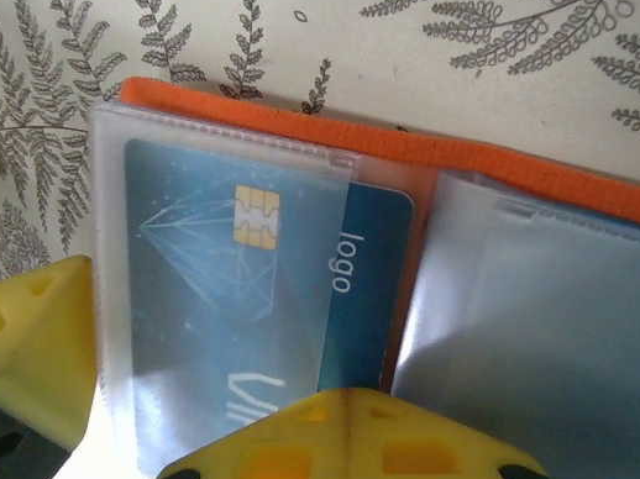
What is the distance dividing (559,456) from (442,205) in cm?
4.7

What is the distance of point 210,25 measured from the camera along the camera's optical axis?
10.3 cm

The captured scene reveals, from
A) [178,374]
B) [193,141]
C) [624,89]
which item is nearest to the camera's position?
[624,89]

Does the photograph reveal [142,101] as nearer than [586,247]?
No

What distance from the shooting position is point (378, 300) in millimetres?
84

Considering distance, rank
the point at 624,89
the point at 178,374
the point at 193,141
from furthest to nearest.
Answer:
1. the point at 178,374
2. the point at 193,141
3. the point at 624,89

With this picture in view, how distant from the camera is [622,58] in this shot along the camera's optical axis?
6.4cm

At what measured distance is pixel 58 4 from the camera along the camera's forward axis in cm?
13.1

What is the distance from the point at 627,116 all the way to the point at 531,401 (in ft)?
0.153

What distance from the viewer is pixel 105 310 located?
10.8cm

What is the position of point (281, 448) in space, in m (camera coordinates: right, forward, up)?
(-0.006, 0.072, -0.031)

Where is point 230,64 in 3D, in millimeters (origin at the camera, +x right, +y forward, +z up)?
(-19, 103, 37)

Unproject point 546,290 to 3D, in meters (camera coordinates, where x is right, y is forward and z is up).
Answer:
(0.034, 0.071, -0.008)

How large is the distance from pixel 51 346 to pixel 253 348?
4.3 centimetres

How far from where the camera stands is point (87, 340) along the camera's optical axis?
4.48 inches

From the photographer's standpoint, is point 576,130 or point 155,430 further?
point 155,430

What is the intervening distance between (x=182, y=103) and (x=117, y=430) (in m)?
0.082

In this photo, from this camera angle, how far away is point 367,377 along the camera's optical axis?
0.090 metres

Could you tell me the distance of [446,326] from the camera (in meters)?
0.081

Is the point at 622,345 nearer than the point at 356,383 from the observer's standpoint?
Yes

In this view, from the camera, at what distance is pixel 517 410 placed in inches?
3.13

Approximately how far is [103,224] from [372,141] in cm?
5.8
